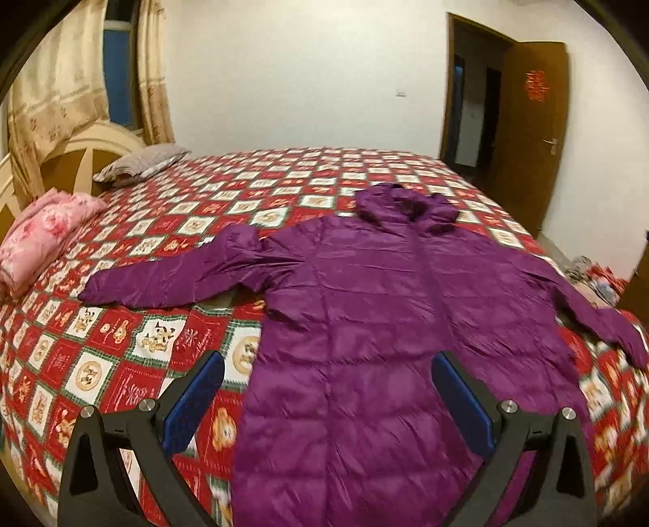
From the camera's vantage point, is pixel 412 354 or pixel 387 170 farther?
pixel 387 170

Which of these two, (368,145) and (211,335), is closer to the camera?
(211,335)

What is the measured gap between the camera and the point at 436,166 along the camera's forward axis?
1033 millimetres

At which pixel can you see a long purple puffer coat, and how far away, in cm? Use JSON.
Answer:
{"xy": [365, 316], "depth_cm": 30.1}

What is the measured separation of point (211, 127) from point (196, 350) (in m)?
2.373

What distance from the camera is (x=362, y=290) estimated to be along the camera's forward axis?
1.130 feet

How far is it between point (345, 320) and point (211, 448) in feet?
0.697

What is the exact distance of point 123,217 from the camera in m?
0.630

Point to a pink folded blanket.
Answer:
(45, 235)

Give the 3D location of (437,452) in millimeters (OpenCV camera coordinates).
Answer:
(99, 156, 168)

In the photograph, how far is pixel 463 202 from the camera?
0.675m

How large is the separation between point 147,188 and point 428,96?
92.55 inches

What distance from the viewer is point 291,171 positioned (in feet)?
2.866

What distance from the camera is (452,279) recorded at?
0.366 m

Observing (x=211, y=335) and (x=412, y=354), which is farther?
(x=211, y=335)

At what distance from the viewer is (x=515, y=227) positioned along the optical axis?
574mm

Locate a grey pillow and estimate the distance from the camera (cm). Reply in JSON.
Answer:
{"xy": [142, 164], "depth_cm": 99.9}

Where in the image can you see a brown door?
(527,134)

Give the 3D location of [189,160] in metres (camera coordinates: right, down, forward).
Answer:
(-0.883, -0.760, 1.297)

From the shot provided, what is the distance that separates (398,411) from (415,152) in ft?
8.031

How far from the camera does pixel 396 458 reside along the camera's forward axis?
0.560 ft
